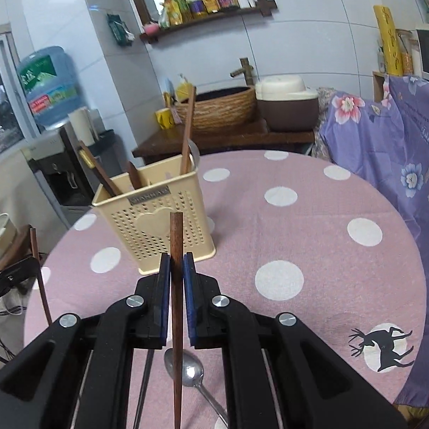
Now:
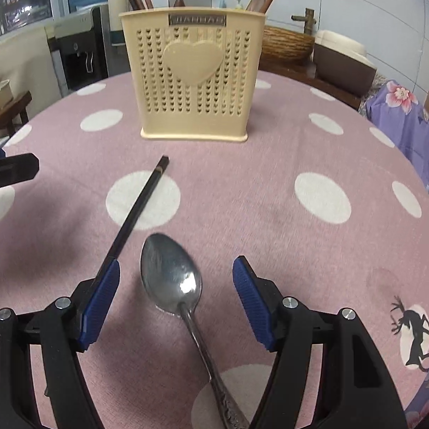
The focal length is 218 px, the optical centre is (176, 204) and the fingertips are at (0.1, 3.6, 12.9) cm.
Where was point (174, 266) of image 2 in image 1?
[183, 363]
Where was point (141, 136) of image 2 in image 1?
[140, 273]
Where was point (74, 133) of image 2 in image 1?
[89, 276]
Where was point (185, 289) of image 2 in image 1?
[192, 374]
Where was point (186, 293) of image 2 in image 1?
[193, 376]
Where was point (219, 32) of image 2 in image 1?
[167, 199]
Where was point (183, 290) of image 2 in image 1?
[192, 374]
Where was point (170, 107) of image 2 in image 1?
[153, 253]
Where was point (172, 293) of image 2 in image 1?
[186, 377]
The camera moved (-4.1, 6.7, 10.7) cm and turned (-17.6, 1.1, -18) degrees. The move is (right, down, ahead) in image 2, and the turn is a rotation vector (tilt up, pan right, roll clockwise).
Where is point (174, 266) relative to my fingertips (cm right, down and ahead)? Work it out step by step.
Same point in image 1: (183, 363)
Lens distortion: too large to triangulate
Depth ~ 13.8 cm
Right of the camera ~ -0.1 cm
Down from the camera ~ 4.1 cm
From the fingertips = (right, down, depth) - fingertips = (-0.1, 4.1, 13.8) - (0.1, 3.6, 12.9) = (-0.2, 0.5, 0.9) cm
Would the fingertips close on that exact spot? maybe
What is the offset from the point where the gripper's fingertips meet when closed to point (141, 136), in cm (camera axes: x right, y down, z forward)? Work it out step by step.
Same point in image 1: (140, 273)
Lens distortion: too large to triangulate
Depth ~ 26.1 cm
Right of the camera ~ -4.3 cm
Down from the camera ~ -8.5 cm
From the fingertips = (right, down, depth) - fingertips = (-4.3, -8.5, 26.1) - (0.1, 3.6, 12.9) = (-4.4, -12.1, 13.2) cm
Would the fingertips close on that exact spot? no
